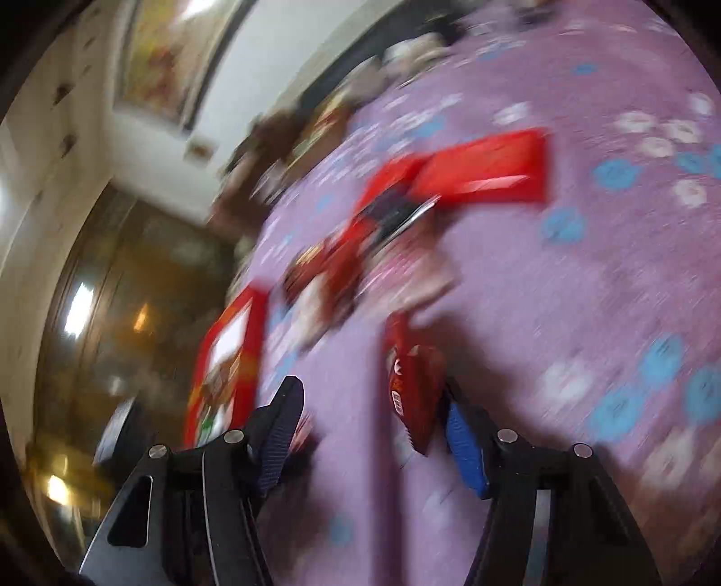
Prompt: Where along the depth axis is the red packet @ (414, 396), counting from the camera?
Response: 0.100 m

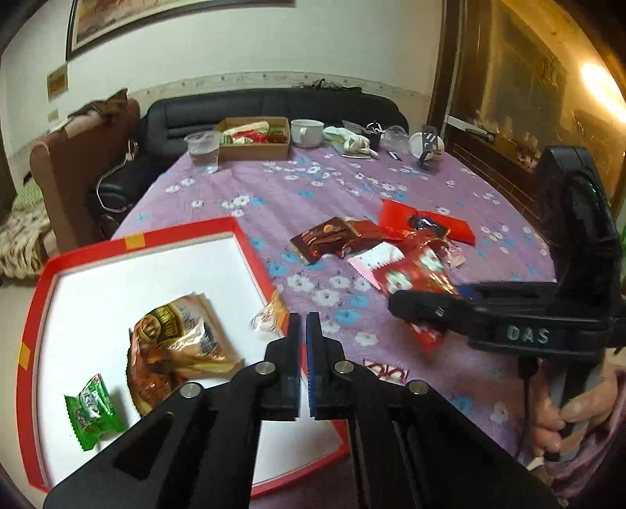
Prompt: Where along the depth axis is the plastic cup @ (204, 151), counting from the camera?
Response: 0.409 m

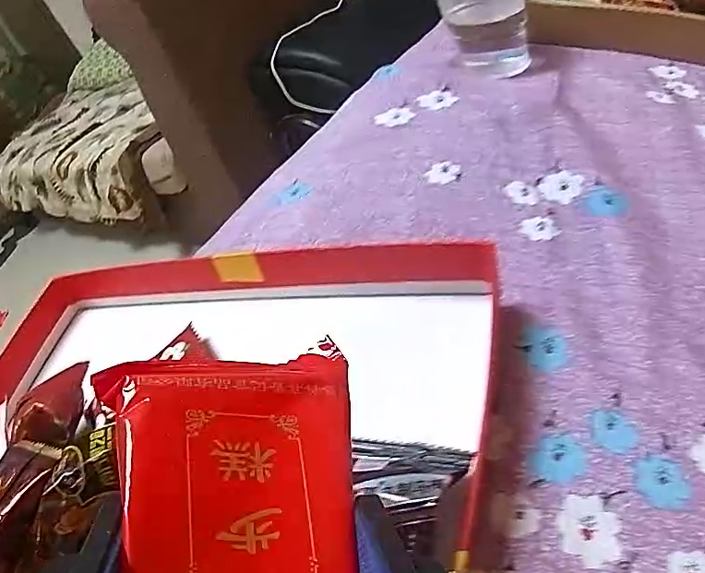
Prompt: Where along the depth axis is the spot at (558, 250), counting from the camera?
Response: 0.260 m

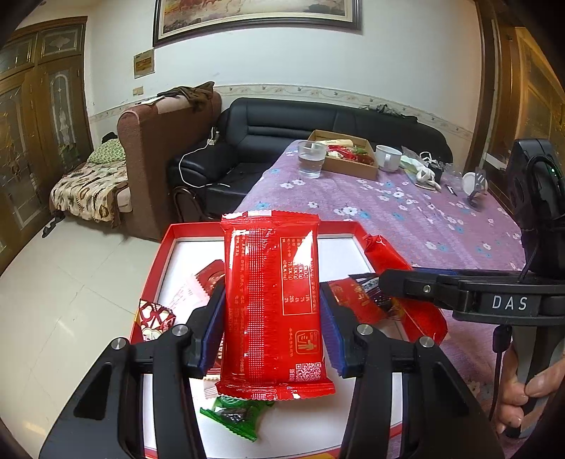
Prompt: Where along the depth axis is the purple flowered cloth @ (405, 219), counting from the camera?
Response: 0.373 m

